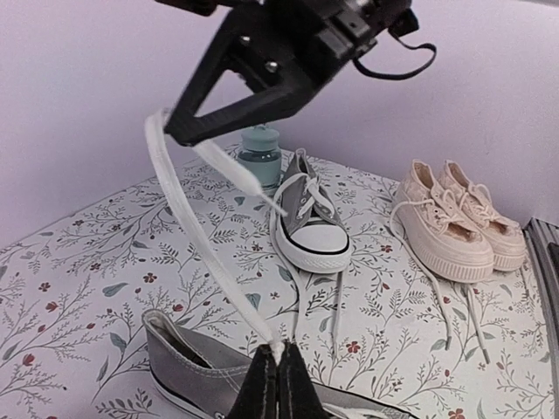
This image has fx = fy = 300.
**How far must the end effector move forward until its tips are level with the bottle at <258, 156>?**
0.43 m

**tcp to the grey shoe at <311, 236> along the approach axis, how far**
0.23 m

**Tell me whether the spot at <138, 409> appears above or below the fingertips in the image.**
Below

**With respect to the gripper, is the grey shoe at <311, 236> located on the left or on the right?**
Right

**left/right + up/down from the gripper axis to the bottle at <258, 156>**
Left by 0.03 m, down by 0.06 m

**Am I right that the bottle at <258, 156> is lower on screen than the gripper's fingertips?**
No

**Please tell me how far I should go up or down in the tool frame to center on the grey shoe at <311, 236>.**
Down by 0.09 m

